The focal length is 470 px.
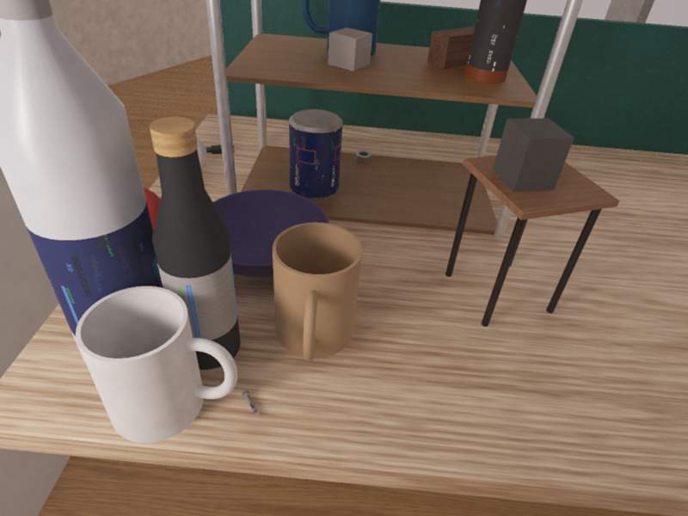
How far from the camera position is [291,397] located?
43.2 cm

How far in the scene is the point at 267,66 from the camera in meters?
0.587

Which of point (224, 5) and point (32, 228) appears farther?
point (224, 5)

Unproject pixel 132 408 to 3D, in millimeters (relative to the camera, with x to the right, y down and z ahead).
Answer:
(-161, 115, 360)

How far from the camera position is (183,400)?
0.383 meters

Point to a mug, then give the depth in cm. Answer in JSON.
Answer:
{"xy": [153, 378], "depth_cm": 34.7}

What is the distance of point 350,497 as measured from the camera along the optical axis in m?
1.082

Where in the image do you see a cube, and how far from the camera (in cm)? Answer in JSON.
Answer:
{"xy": [349, 49], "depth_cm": 57.9}

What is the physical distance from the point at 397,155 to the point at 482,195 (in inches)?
7.13

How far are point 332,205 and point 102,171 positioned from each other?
384 mm

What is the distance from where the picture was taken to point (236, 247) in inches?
23.42

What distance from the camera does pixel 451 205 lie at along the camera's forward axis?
70.2 centimetres

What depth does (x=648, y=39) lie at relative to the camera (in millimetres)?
906

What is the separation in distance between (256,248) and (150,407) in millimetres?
269

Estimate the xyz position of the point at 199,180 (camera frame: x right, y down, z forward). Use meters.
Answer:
(-0.108, -0.058, 0.354)

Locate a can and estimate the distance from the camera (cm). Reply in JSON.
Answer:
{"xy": [315, 153], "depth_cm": 64.2}

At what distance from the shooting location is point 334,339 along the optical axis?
1.509ft

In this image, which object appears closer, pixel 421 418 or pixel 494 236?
pixel 421 418

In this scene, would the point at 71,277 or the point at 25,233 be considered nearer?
the point at 71,277

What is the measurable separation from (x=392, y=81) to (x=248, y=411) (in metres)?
0.408

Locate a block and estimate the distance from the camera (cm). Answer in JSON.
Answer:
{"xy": [450, 47], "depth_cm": 61.0}
